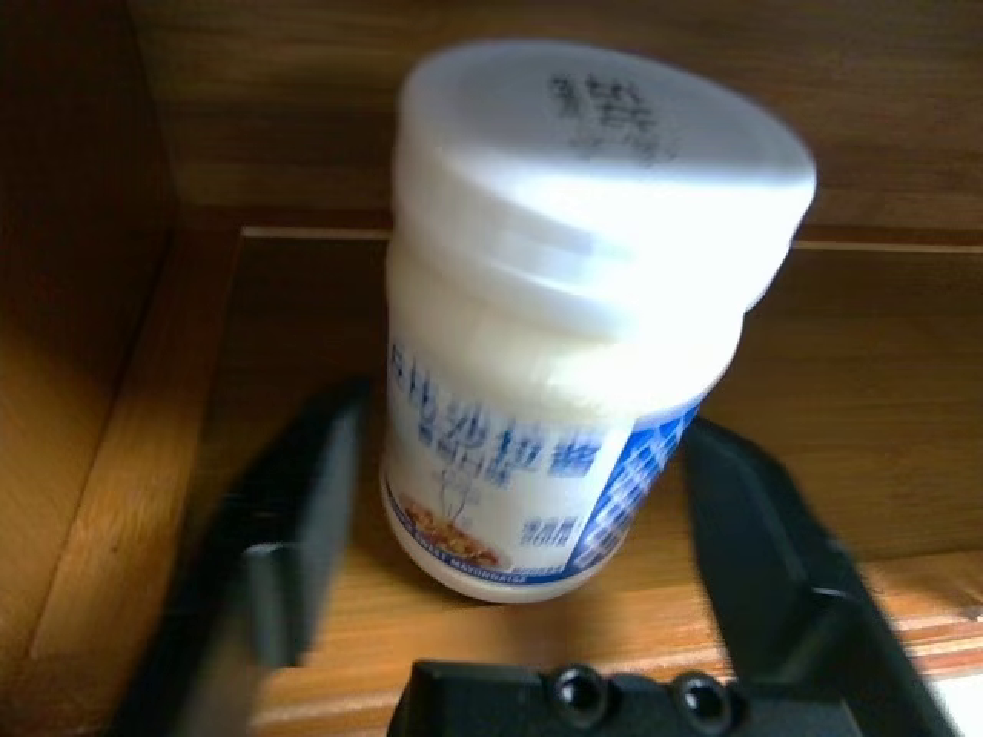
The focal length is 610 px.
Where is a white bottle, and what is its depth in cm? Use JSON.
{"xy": [599, 206], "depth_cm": 6.5}
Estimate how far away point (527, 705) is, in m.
0.06
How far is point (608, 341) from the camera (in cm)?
7.6
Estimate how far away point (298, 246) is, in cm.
20.5
